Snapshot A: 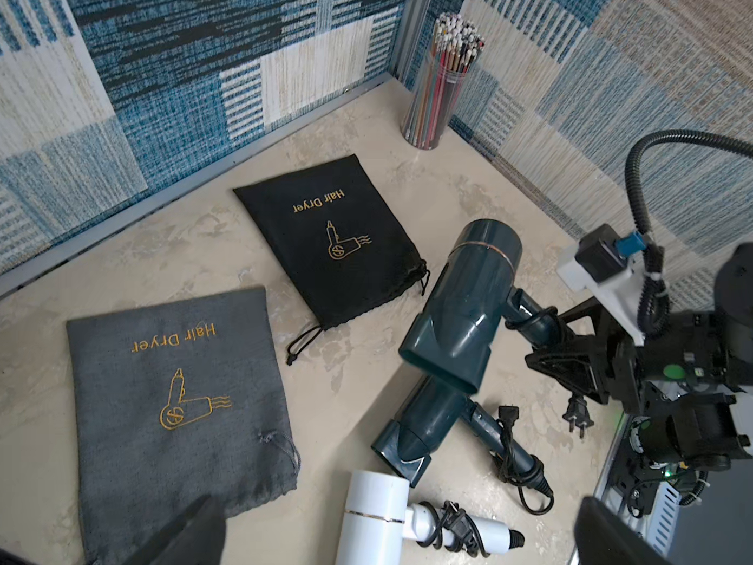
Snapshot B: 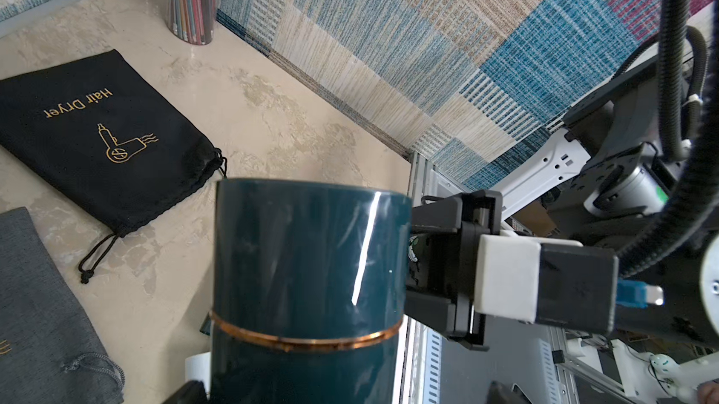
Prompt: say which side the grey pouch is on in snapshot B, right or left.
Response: left

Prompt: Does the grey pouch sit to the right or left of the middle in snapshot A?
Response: left

